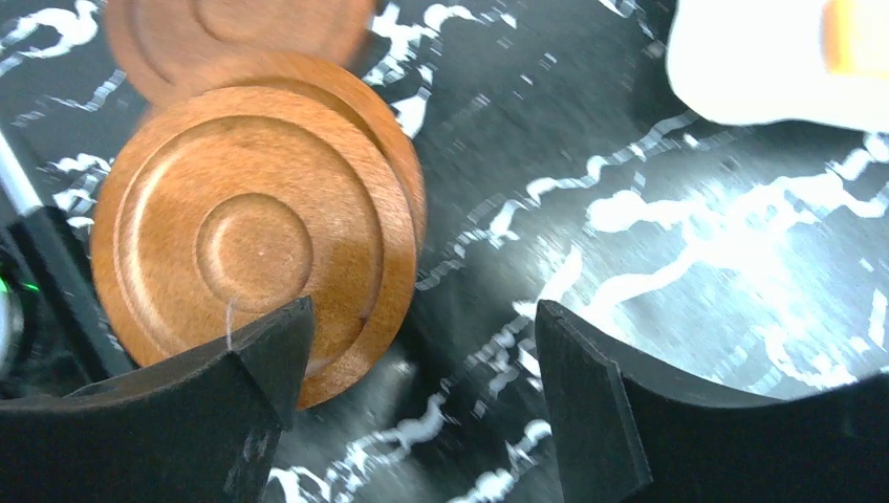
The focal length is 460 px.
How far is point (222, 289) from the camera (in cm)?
15.6
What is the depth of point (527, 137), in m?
0.173
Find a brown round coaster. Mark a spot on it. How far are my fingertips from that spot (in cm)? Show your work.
Where the fingertips would meet: at (421, 310), depth ≈ 14.9 cm
Brown round coaster: at (254, 210), depth ≈ 15.3 cm
Forward = object depth − fingertip depth = 15.3 − 14.9 = 0.4 cm
Right of the fingertips ≈ -5.7 cm
Down from the fingertips ≈ -3.3 cm
Total distance = √(forward² + right² + down²) = √(0.4² + (-5.7)² + (-3.3)²) = 6.6 cm
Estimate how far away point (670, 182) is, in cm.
16.7
